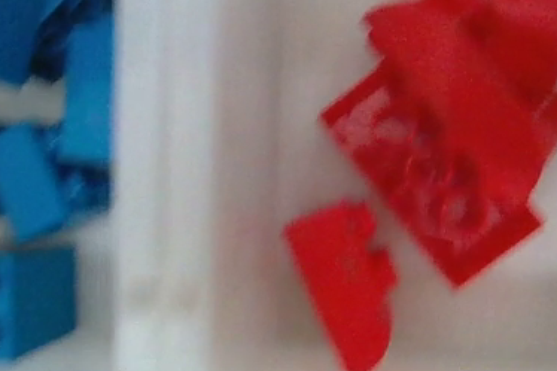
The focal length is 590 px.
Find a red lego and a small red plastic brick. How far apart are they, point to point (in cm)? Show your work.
Red lego: at (431, 188), depth ~ 16.2 cm
Small red plastic brick: at (350, 277), depth ~ 15.7 cm
Difference across the image ~ 3.3 cm
Depth difference = 16.2 - 15.7 = 0.5 cm
Total distance = sqrt(difference across the image**2 + depth difference**2) = sqrt(3.3**2 + 0.5**2) = 3.3 cm
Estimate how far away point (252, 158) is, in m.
0.153
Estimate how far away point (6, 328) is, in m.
0.168
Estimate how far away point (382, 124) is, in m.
0.162
